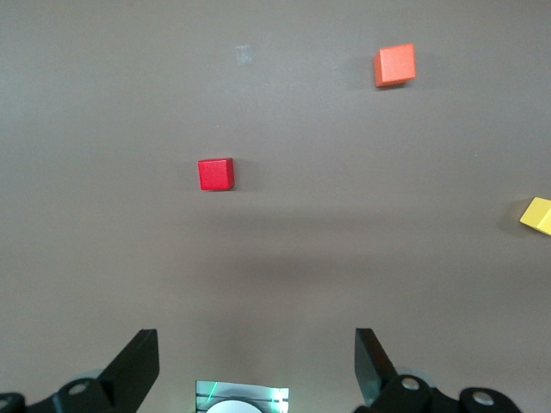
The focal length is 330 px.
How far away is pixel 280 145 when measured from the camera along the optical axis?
0.585 meters

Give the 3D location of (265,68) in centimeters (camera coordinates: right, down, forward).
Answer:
(-2.1, -23.8, 55.8)

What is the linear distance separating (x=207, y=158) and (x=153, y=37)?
0.723 feet

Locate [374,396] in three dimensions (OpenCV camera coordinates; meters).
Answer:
(0.035, 0.067, 0.118)

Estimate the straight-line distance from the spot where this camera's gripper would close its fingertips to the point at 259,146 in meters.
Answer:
0.459

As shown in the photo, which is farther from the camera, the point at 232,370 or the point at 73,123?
the point at 232,370

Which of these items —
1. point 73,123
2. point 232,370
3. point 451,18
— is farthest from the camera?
point 232,370

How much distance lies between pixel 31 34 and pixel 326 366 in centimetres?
82.3

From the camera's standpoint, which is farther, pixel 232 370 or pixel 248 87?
pixel 232 370

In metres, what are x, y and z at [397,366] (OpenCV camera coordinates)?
(0.239, 0.313, 0.665)

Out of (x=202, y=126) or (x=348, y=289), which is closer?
(x=202, y=126)

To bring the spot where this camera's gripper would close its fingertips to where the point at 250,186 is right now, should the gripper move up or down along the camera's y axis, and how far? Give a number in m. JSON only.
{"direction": "up", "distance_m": 0.106}

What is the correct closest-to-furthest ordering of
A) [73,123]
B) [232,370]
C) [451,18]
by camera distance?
[451,18] → [73,123] → [232,370]

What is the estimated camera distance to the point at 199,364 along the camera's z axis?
0.701 metres

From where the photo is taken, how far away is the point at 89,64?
57.9 centimetres

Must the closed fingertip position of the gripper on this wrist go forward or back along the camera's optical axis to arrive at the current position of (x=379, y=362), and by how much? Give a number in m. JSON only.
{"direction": "back", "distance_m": 0.046}

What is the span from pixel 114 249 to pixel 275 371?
16.08 inches

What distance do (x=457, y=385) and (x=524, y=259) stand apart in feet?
0.933

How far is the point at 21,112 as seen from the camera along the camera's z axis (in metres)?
0.608

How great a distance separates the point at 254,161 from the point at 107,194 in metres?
0.291

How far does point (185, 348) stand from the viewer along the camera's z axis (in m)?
0.695

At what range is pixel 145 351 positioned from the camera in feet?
0.447

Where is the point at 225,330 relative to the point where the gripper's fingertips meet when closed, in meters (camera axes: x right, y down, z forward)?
(-0.098, 0.183, 0.513)

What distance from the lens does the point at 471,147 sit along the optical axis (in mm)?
560

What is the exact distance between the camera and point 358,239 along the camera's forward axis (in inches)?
24.10

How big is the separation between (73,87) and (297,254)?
19.84 inches

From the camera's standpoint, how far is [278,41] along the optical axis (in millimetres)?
547
